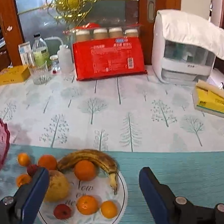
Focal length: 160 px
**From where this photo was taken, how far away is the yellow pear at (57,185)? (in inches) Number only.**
9.8

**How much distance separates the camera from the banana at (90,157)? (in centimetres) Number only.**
32.9

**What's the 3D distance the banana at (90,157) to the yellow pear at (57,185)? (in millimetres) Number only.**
102

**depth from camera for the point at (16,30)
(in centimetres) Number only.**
63.0

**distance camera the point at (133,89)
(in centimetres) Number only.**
58.2

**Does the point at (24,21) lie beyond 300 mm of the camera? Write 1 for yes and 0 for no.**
1

